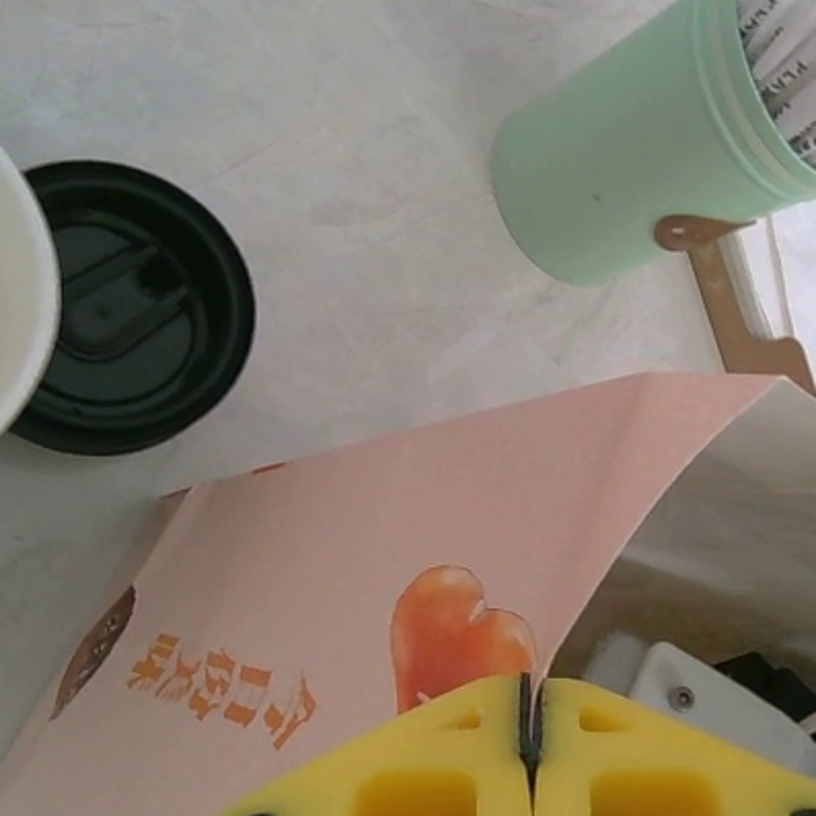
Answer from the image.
For the shortest reach from an image edge to the lid, should the arm enter from the left or right edge?
Answer:
left
To keep a napkin apart from the lid, which side of the photo, left or right, should it be placed on?
Answer:
right
